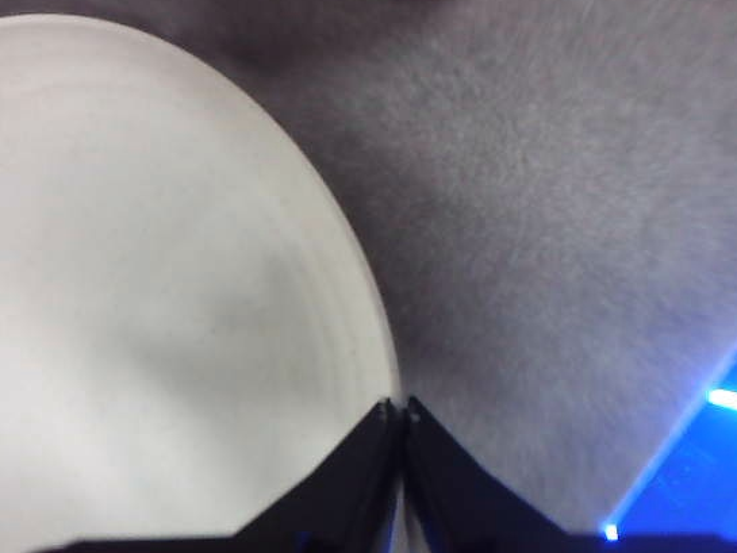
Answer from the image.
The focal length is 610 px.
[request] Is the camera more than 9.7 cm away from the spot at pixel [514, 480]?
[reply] Yes
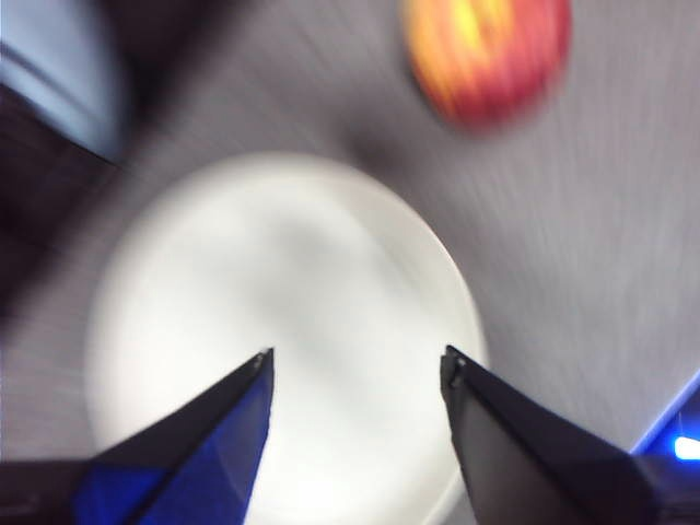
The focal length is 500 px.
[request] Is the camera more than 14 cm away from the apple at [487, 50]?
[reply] Yes
